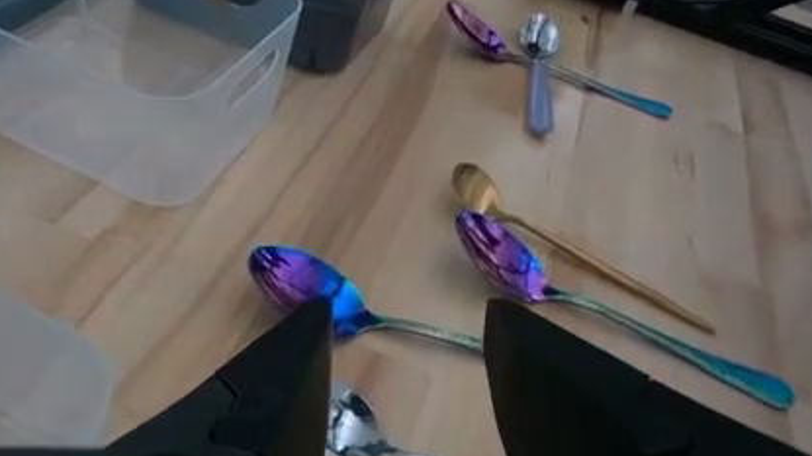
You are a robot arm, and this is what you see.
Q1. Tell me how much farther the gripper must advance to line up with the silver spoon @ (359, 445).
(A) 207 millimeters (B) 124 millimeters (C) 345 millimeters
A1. B

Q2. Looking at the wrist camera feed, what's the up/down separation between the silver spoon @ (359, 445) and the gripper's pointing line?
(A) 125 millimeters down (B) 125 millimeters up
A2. A

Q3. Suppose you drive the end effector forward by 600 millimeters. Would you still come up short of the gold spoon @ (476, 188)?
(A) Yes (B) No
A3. B

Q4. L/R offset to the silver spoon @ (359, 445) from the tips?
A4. 11 millimeters to the left

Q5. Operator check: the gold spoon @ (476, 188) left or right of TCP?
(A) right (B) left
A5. A

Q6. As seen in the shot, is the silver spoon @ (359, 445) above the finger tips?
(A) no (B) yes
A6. A

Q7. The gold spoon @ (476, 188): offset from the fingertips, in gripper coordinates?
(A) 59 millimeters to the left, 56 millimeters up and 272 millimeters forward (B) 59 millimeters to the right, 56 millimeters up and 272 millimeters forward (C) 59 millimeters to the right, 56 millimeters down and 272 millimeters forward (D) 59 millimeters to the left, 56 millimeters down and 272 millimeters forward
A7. C

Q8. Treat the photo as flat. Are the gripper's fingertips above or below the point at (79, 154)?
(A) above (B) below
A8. B

